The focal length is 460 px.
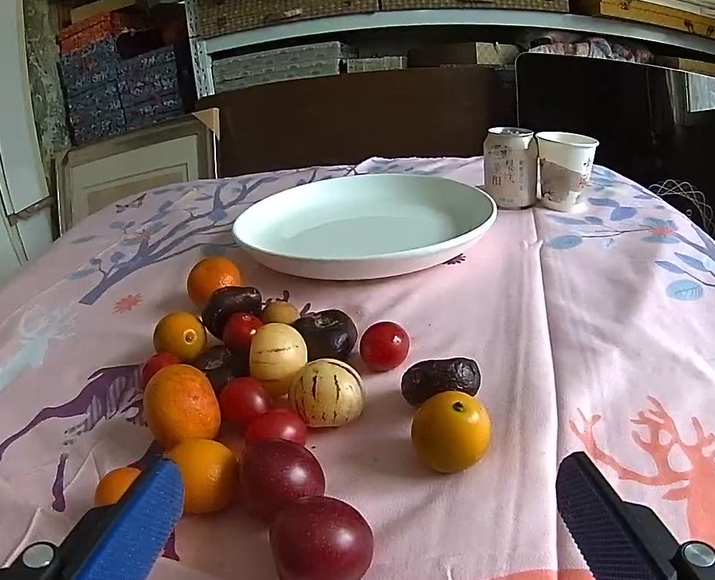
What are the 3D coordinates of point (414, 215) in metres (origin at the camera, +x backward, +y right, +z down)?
(-0.498, 0.061, -0.082)

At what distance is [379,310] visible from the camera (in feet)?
1.105

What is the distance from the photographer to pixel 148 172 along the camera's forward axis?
131.0 centimetres

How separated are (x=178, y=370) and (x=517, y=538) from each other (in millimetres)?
180

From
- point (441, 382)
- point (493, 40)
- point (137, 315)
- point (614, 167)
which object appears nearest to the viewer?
point (441, 382)

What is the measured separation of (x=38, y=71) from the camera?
48.02 inches

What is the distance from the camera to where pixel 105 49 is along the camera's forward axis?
50.57 inches

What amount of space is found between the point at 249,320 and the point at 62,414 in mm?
150

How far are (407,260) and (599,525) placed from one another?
0.274 m

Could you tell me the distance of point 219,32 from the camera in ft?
3.852

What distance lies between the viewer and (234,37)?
3.898 feet

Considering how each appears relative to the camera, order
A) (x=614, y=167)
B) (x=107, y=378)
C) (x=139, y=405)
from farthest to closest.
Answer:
(x=614, y=167), (x=107, y=378), (x=139, y=405)

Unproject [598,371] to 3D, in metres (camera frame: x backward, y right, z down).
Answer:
(-0.245, 0.143, 0.047)

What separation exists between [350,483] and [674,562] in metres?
0.162

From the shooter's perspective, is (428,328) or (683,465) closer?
(683,465)

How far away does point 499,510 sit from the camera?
6.85 inches

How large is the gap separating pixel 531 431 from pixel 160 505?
0.595 ft

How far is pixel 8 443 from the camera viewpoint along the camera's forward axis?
0.772ft

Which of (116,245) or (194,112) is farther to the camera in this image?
(194,112)

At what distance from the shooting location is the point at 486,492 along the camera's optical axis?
0.603ft

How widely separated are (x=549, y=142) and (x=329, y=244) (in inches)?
10.41

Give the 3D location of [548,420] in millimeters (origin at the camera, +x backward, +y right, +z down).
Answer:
(-218, 99, 66)

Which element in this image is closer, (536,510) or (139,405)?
(536,510)
